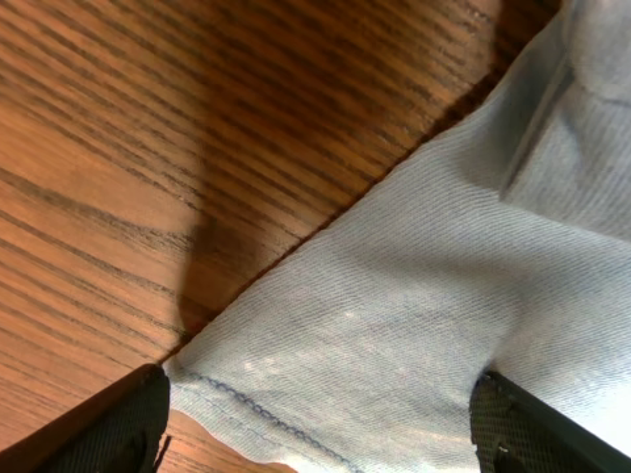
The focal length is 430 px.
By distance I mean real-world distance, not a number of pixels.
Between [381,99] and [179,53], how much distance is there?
33 millimetres

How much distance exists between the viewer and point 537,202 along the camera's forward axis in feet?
0.22

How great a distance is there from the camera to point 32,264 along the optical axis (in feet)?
0.31

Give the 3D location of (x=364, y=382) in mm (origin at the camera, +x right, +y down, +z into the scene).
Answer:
(11, 34, 99)

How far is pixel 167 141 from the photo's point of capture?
76mm

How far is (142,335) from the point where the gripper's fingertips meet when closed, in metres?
0.04

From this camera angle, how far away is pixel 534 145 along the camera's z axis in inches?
2.42

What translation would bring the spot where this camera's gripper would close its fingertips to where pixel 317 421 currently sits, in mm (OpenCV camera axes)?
(-1, 13, 13)

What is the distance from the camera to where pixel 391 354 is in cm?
9.3

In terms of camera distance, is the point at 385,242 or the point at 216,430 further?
the point at 216,430

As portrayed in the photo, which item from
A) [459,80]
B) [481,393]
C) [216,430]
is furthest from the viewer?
[216,430]

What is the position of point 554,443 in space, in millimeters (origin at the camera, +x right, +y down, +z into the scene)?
(36, 32, 64)

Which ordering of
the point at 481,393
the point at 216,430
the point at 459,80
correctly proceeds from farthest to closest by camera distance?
1. the point at 216,430
2. the point at 481,393
3. the point at 459,80

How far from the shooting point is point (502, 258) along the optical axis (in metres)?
0.08

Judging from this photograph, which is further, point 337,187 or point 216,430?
point 216,430

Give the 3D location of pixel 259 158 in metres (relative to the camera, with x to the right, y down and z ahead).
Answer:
(-0.010, -0.014, 0.075)

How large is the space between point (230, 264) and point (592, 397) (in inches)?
3.26

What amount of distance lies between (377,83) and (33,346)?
10.6cm

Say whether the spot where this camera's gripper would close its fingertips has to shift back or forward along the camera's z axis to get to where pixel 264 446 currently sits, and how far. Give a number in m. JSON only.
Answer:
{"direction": "forward", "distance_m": 0.020}

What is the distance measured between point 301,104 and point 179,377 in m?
0.07

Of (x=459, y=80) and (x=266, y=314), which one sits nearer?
(x=459, y=80)

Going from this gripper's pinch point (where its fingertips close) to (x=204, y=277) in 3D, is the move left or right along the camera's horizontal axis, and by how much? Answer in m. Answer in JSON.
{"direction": "left", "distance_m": 0.024}

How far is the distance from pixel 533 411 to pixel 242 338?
0.06 metres

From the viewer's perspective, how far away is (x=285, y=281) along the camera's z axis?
0.09 metres

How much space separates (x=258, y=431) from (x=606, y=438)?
84mm

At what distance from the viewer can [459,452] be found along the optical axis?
0.347ft

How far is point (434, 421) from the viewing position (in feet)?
0.33
